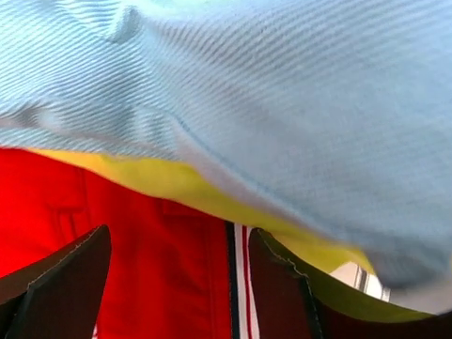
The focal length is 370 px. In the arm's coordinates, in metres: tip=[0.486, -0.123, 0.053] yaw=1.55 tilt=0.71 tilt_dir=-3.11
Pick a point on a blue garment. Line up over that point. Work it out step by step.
Blue garment: pixel (326, 91)
Spot straight below the gripper: (183, 221)
Gap right in the picture ~ 0.035 m
Gap up in the picture ~ 0.050 m
Picture right, in the arm's axes = (cos(yaw), sin(yaw)) = (cos(1.55), sin(1.55)) = (0.021, 1.000)
Picture up, in the arm's axes = (-sin(yaw), cos(yaw)) = (-1.000, 0.021)
Move = gap right * picture right + gap up * picture up = 0.035 * (0.021, 1.000) + 0.050 * (-1.000, 0.021) = (-0.049, 0.036) m
New position = tip + move = (0.486, -0.123) + (-0.049, 0.036) = (0.437, -0.087) m
Length of the move = sqrt((-0.049)**2 + 0.036**2) = 0.061 m
Lined up before moving (within 0.02 m)? 0.061 >= 0.02, so no
